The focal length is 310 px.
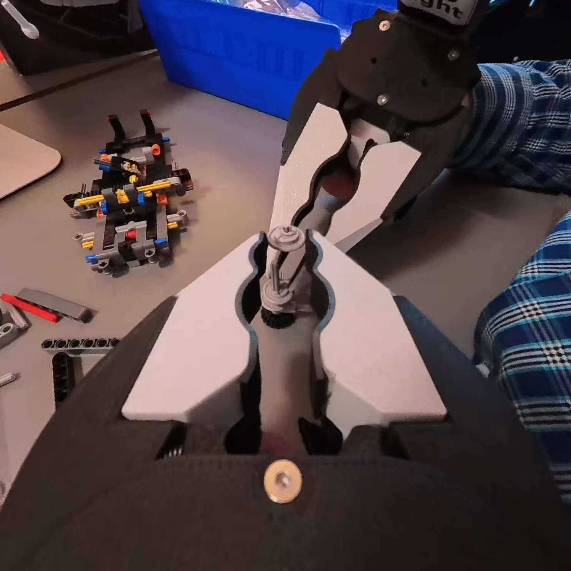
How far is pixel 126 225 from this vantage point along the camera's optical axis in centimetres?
24.0

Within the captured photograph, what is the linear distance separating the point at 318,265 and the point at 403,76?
0.127 meters

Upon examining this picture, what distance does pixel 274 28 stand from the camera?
10.95 inches

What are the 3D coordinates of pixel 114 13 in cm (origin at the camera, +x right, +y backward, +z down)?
(-25.6, -43.7, -40.9)

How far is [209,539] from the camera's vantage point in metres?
0.046

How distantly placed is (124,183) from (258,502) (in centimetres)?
29.9

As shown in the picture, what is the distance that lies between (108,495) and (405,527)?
45 millimetres

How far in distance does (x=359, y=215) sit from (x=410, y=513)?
138mm

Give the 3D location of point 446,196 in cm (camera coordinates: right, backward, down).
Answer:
(14.9, -27.9, -8.4)

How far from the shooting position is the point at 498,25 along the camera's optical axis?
57.24 inches

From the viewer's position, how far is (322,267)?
0.353 ft

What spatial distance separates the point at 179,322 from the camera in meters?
0.085

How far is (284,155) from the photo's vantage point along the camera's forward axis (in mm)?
170

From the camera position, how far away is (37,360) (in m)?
0.188

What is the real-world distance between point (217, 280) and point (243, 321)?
0.071 feet

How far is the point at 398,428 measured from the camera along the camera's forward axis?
62 mm

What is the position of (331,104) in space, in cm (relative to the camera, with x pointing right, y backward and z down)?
(2.6, -16.7, -10.3)

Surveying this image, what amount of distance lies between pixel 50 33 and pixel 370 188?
544 millimetres
